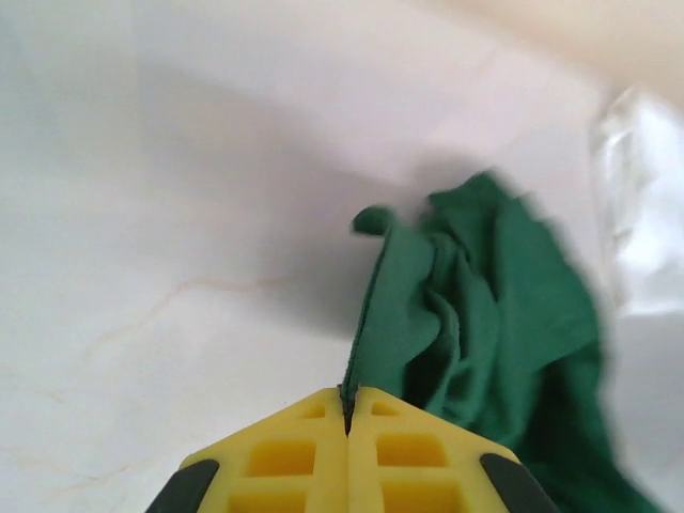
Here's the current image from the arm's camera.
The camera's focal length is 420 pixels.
(1) Estimate the camera's range to point (495, 195). Report lengths in centimeters.
Solution: About 31.2 centimeters from the camera.
(2) How long would a straight line from point (459, 205) to point (465, 406) be? Report lengths in centimeters.
Solution: Just about 14.4 centimeters.
(3) Of point (465, 406) and point (459, 205), which one is farther from the camera?
Solution: Point (459, 205) is the farther one.
(4) Which is the more faraway one, point (25, 356) or point (273, 161)?
Solution: Point (273, 161) lies farther out.
(5) camera to point (40, 319) distance pls
Report lengths in centimeters.
Solution: 22.3 centimeters.
(6) Please compute the straight-line distance between point (447, 273) and point (273, 161). Report lengths in centimeters.
Solution: roughly 14.1 centimeters
(7) how far apart point (495, 195) and point (25, 356)
Report lengths in centimeters.
Solution: I get 31.1 centimeters.
(8) In this image, is point (447, 273) over 10 centimeters away from the camera?
Solution: yes
